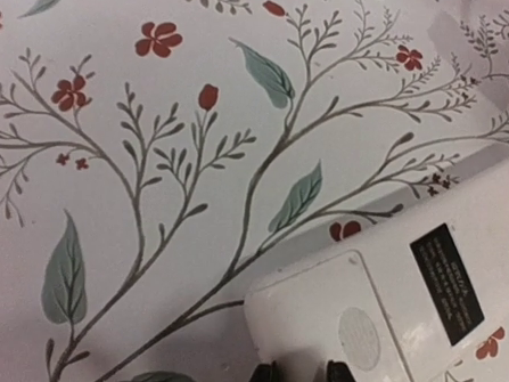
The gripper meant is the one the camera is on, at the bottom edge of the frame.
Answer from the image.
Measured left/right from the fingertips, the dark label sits 4.5 cm right.
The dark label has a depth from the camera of 11.4 cm.
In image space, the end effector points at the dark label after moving up.
